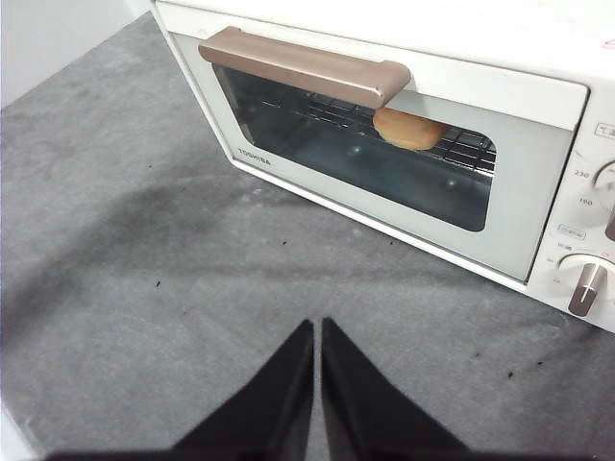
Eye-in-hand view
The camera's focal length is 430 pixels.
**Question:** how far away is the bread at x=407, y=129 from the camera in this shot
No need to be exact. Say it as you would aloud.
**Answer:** three hundred seven millimetres

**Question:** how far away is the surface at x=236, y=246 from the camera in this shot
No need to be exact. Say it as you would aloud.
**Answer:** four hundred twenty-three millimetres

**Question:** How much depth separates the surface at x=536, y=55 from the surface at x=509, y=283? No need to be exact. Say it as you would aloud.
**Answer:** one hundred twenty-seven millimetres

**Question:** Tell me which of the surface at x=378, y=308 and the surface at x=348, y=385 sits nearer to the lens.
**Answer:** the surface at x=348, y=385

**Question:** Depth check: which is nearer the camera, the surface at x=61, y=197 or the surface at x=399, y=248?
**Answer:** the surface at x=399, y=248

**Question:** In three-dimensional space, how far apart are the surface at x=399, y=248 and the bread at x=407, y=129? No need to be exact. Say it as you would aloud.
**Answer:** one hundred sixteen millimetres

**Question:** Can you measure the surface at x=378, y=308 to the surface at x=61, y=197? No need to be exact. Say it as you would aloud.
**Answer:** four hundred eleven millimetres

